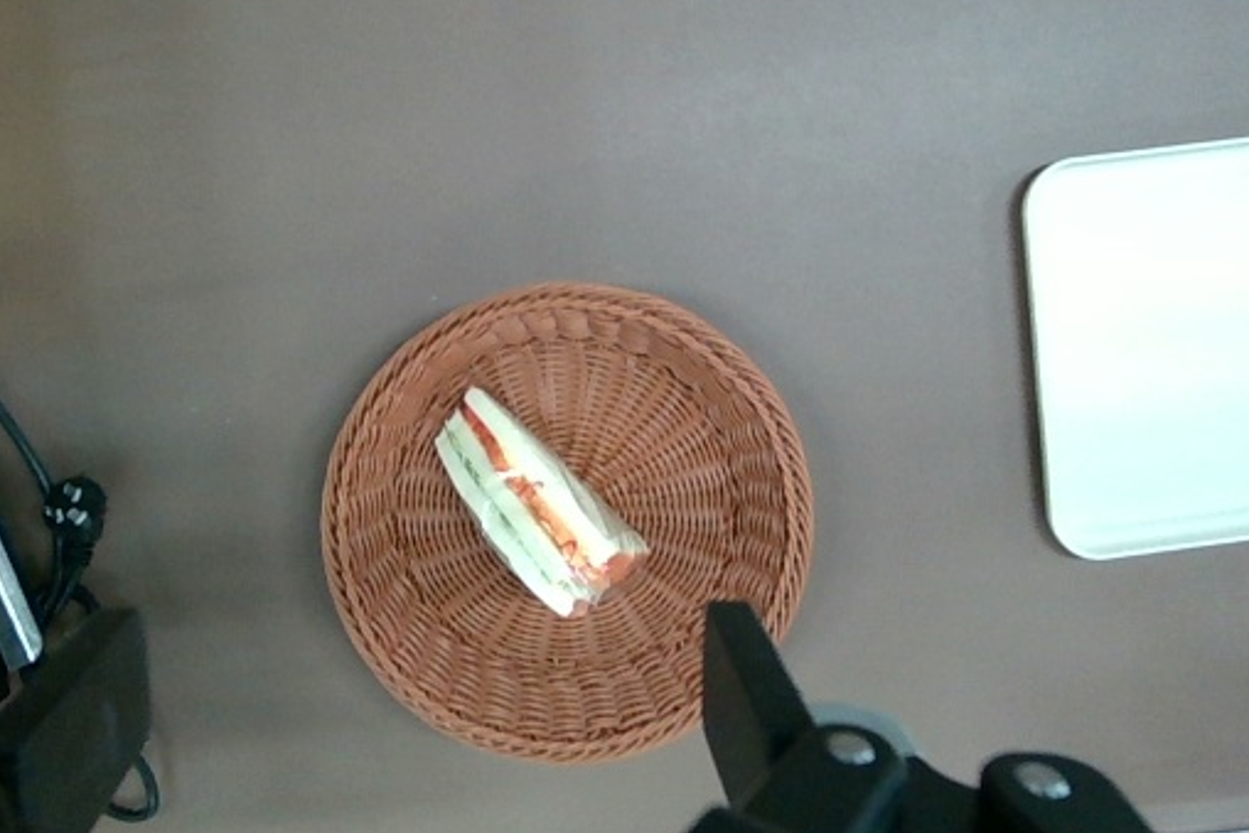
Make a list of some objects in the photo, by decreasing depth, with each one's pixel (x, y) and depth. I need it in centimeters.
- brown wicker basket: [642, 396]; 61.3 cm
- wrapped sandwich: [554, 534]; 51.7 cm

